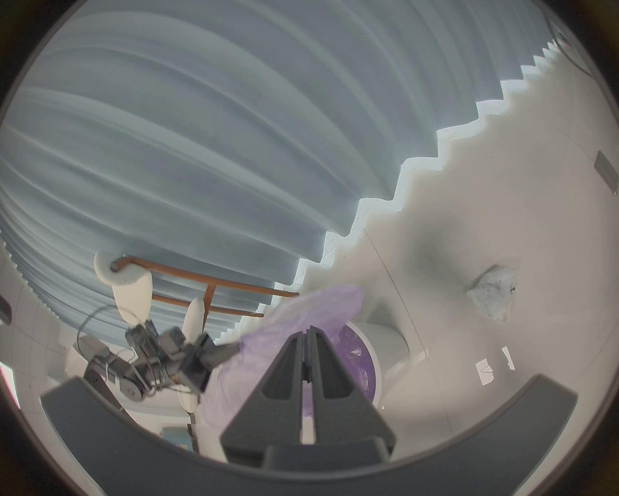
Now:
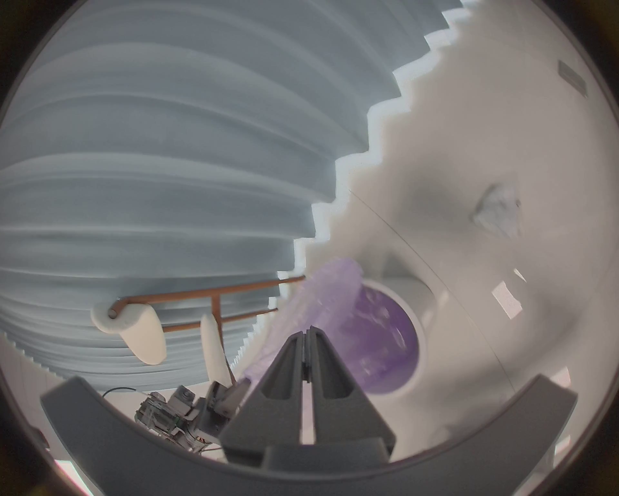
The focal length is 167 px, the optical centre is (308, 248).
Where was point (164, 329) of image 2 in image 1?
[154, 297]
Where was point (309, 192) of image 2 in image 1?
[325, 220]
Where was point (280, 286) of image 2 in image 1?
[273, 296]
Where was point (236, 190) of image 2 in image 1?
[262, 198]
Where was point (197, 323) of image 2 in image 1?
[186, 302]
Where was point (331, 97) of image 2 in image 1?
[371, 141]
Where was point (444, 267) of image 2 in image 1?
[427, 328]
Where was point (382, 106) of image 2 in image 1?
[418, 160]
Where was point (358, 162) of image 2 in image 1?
[379, 206]
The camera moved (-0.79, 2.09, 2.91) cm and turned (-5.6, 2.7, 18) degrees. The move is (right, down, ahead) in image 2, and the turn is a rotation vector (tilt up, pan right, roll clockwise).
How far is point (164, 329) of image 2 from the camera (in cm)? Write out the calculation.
In image 1: (154, 297)
Lens distortion: too large to triangulate
Depth ~ 53.0 cm
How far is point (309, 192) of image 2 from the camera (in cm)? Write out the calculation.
In image 1: (325, 220)
Lens distortion: small
With the camera's turn undone = (325, 220) rotated by (5.6, -2.7, -18) degrees = (305, 200)
Disparity in y = 200 - 192 = 8 px, too small to triangulate
Depth ~ 50.3 cm
